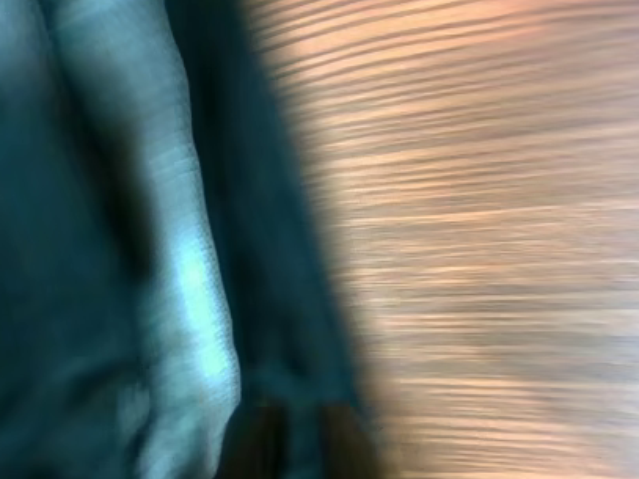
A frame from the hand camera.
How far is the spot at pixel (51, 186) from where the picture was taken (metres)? 0.154 metres
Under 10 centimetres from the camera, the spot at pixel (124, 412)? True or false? false
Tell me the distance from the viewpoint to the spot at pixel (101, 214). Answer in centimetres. 15.3 centimetres
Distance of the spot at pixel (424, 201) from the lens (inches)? 5.3 inches
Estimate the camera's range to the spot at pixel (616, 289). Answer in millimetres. 130 millimetres
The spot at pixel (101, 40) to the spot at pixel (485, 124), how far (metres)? 0.107 metres
